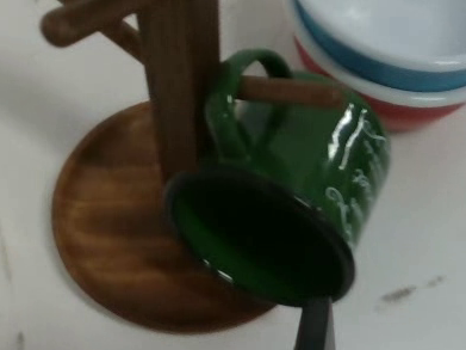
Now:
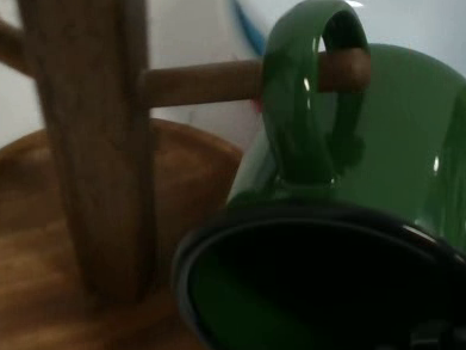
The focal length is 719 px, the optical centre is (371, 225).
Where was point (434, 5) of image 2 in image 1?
out of view
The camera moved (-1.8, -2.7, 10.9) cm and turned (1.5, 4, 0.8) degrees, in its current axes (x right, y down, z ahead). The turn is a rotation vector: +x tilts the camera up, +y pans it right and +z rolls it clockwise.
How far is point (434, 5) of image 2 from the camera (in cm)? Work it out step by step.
In image 1: out of view, so can't triangulate
Estimated depth ≈ 35.6 cm
